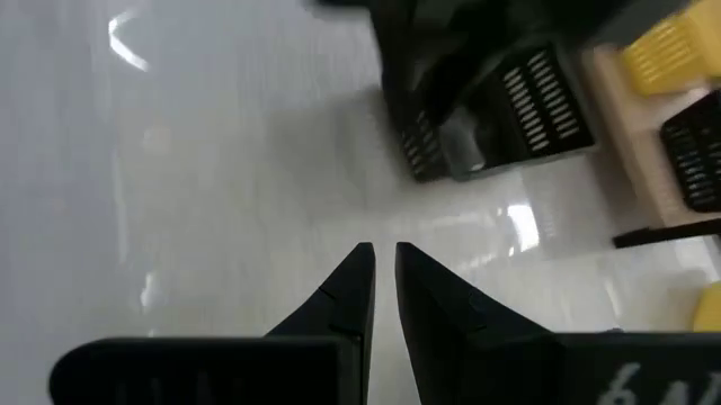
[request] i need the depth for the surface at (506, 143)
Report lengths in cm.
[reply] 31.1 cm
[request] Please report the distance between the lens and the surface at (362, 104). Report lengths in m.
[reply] 0.264 m
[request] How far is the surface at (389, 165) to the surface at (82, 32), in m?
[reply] 0.196 m
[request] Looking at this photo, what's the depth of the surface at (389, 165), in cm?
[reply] 26.0 cm
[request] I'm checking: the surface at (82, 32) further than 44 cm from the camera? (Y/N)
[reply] N
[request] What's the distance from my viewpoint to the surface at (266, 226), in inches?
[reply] 8.4 in
